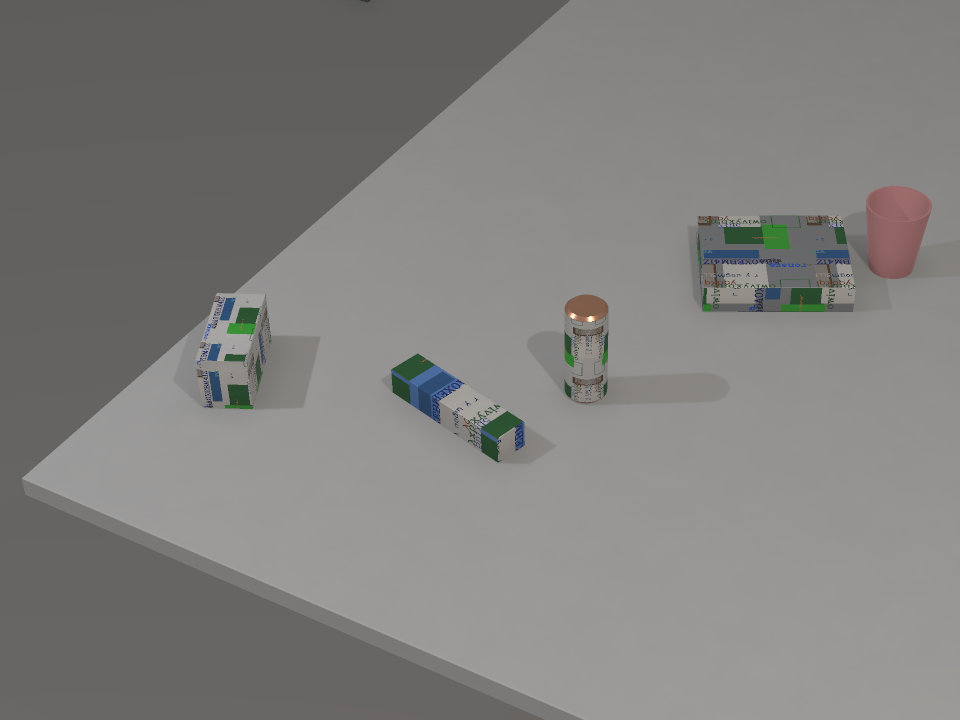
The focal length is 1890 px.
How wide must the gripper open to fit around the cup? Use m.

about 0.07 metres

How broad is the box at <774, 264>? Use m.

about 0.20 metres

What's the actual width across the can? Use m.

about 0.05 metres

